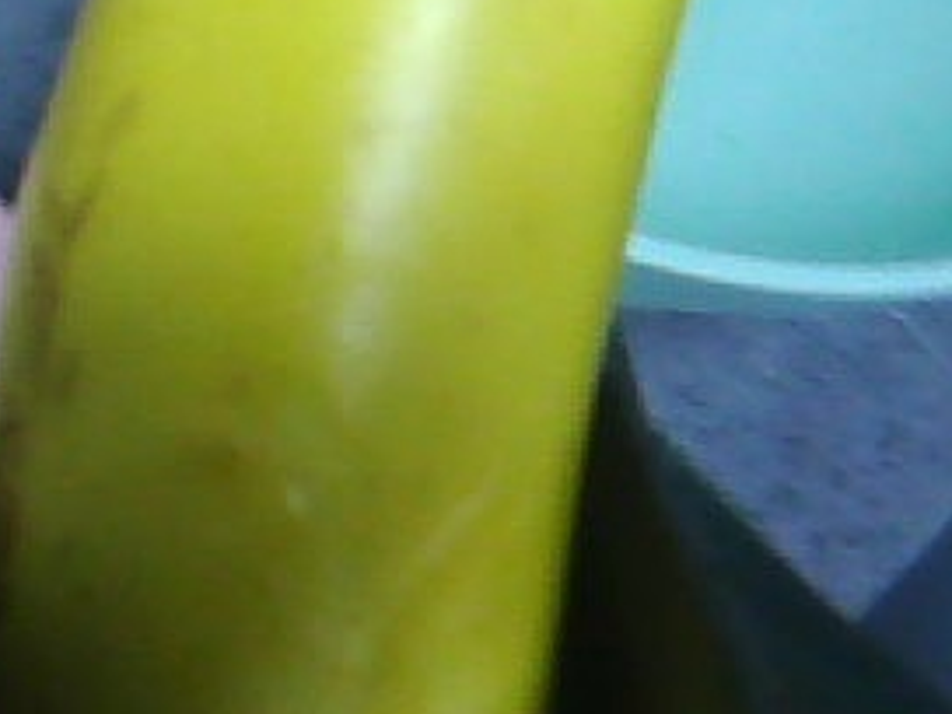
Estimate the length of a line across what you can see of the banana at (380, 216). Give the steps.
True size ≈ 3.6 cm
Edges: (39, 148), (619, 264)
Size in the image = √((619 − 39)² + (264 − 148)²) = 591 px
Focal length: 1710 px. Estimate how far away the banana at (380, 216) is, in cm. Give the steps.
Distance from the camera = focal length × true size / size in the image = 1710 × 3.6 / 591 = 10.4 cm
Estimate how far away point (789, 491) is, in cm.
28.4
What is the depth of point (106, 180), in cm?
9.9
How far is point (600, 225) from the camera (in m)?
0.104
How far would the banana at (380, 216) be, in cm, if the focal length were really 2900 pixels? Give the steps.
Distance from the camera = focal length × true size / size in the image = 2900 × 3.6 / 591 = 17.7 cm
